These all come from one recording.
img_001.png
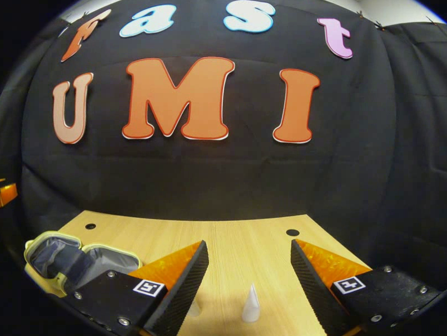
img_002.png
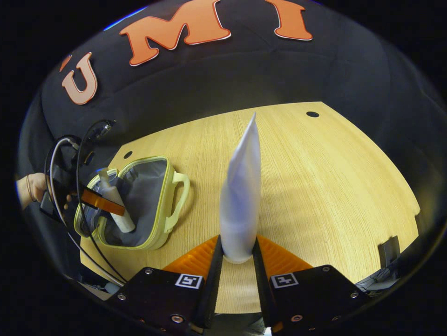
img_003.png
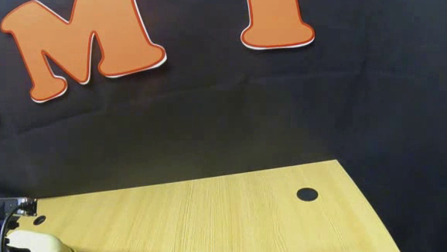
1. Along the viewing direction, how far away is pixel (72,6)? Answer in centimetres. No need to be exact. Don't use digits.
forty centimetres
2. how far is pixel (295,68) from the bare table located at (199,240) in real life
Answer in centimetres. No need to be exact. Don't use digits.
forty-eight centimetres
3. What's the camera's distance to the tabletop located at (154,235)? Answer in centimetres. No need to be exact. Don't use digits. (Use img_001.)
sixty centimetres
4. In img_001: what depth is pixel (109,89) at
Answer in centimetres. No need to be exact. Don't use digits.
forty-nine centimetres
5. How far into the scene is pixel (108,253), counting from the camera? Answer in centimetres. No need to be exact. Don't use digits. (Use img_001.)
thirty-nine centimetres
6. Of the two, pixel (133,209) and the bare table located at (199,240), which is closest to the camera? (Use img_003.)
the bare table located at (199,240)
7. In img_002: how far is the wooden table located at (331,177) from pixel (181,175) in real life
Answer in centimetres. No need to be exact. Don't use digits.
thirty-eight centimetres
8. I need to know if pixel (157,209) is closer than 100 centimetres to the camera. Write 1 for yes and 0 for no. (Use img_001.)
1
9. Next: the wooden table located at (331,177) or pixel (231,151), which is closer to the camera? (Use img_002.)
the wooden table located at (331,177)
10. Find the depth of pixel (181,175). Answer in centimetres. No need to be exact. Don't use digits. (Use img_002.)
thirty-six centimetres
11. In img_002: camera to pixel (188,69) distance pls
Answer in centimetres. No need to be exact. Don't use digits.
forty-two centimetres
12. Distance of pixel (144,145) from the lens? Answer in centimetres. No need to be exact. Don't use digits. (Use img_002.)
sixty-three centimetres
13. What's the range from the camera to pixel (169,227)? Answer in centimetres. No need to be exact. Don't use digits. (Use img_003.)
fifty-four centimetres
